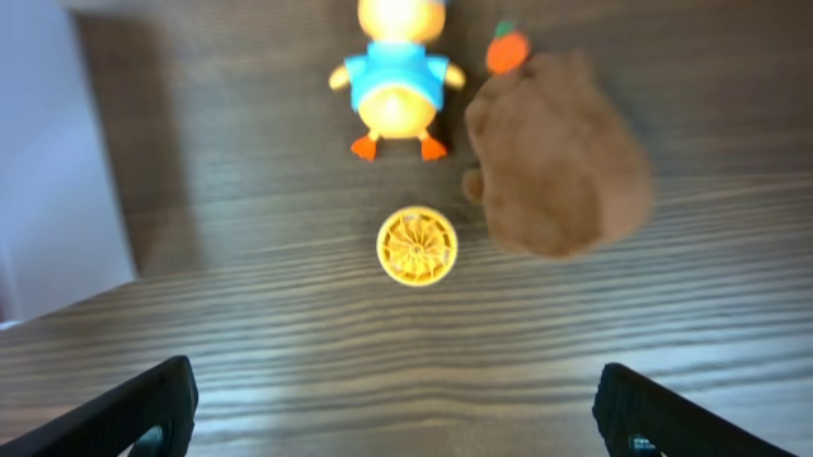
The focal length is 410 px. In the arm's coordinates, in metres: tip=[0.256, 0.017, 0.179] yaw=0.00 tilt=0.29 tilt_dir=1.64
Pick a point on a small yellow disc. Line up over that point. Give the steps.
Small yellow disc: pixel (416, 234)
Going straight down, the gripper lands at: (409, 246)
Gap right in the image ~ 0.004 m
Gap up in the image ~ 0.008 m
Image right, in the arm's axes = (cos(yaw), sin(yaw)) = (cos(0.00), sin(0.00)) = (1.000, 0.000)
Image up, in the arm's axes = (-sin(yaw), cos(yaw)) = (0.000, 1.000)
Move = gap right * image right + gap up * image up = 0.004 * (1.000, 0.000) + 0.008 * (0.000, 1.000) = (0.004, 0.008) m
Target = tip + move = (0.256, 0.017) + (0.004, 0.008) = (0.260, 0.025) m
Distance to move = sqrt(0.004**2 + 0.008**2) = 0.009 m
Lined up already (within 0.02 m)? 0.009 < 0.02, so yes
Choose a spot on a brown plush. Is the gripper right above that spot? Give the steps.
Brown plush: pixel (560, 184)
Going straight down, the gripper lands at: (409, 246)
Gap right in the image ~ 0.074 m
Gap up in the image ~ 0.041 m
Image right, in the arm's axes = (cos(yaw), sin(yaw)) = (cos(0.00), sin(0.00)) = (1.000, 0.000)
Image up, in the arm's axes = (-sin(yaw), cos(yaw)) = (0.000, 1.000)
Move = gap right * image right + gap up * image up = 0.074 * (1.000, 0.000) + 0.041 * (0.000, 1.000) = (0.074, 0.041) m
Target = tip + move = (0.256, 0.017) + (0.074, 0.041) = (0.330, 0.058) m
Distance to move = sqrt(0.074**2 + 0.041**2) = 0.085 m
Lined up (within 0.02 m)? 0.085 >= 0.02, so no
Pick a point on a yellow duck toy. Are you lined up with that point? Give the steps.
Yellow duck toy: pixel (396, 76)
Going straight down, the gripper lands at: (409, 246)
Gap right in the image ~ -0.008 m
Gap up in the image ~ 0.099 m
Image right, in the arm's axes = (cos(yaw), sin(yaw)) = (cos(0.00), sin(0.00)) = (1.000, 0.000)
Image up, in the arm's axes = (-sin(yaw), cos(yaw)) = (0.000, 1.000)
Move = gap right * image right + gap up * image up = -0.008 * (1.000, 0.000) + 0.099 * (0.000, 1.000) = (-0.008, 0.099) m
Target = tip + move = (0.256, 0.017) + (-0.008, 0.099) = (0.248, 0.116) m
Distance to move = sqrt((-0.008)**2 + 0.099**2) = 0.099 m
Lined up (within 0.02 m)? 0.099 >= 0.02, so no
